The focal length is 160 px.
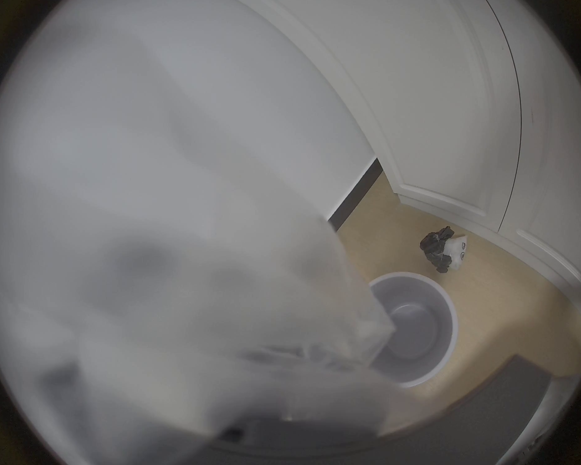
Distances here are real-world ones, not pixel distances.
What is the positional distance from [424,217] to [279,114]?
0.655 meters

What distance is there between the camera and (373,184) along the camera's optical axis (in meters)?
0.767

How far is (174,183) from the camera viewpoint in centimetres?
44.4

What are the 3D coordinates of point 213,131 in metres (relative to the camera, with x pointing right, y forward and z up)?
(-0.244, 0.429, 0.320)

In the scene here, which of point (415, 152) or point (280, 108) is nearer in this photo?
point (415, 152)

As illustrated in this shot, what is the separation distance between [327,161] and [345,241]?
0.369 meters

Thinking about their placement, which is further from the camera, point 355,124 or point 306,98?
point 355,124

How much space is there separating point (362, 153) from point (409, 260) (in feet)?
1.695

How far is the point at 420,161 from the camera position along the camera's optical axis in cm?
32.7

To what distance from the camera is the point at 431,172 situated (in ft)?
1.074

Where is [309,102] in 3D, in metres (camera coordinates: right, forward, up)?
(0.071, 0.495, 0.485)

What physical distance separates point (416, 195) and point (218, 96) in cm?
72.9

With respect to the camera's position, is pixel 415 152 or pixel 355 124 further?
pixel 355 124

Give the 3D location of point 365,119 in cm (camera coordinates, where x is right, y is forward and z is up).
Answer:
(19.8, 34.5, 29.6)

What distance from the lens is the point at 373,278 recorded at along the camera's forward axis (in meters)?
0.547

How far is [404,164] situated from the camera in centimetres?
38.8

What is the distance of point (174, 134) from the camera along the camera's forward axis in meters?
0.382

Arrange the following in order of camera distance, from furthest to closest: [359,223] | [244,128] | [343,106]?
[359,223] → [343,106] → [244,128]

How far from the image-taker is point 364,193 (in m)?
0.768

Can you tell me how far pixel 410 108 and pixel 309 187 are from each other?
45.5 centimetres

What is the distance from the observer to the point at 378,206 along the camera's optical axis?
2.256ft

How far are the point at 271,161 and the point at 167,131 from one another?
36.4 centimetres

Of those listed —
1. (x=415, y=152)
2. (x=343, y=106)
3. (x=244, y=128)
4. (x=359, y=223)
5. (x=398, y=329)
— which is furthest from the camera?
(x=359, y=223)
